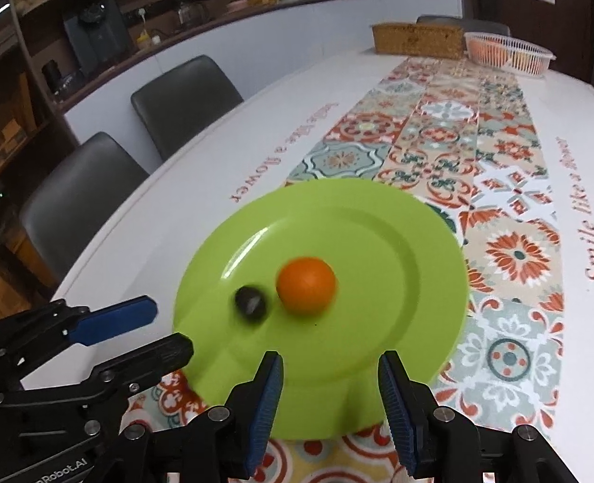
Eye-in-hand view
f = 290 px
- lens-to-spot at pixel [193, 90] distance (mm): 898
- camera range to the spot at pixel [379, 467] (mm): 120
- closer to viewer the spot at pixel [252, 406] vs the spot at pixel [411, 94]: spot at pixel [252, 406]
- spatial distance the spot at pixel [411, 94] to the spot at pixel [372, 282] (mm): 403
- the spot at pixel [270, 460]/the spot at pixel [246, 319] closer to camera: spot at pixel [270, 460]
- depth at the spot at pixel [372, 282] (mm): 199
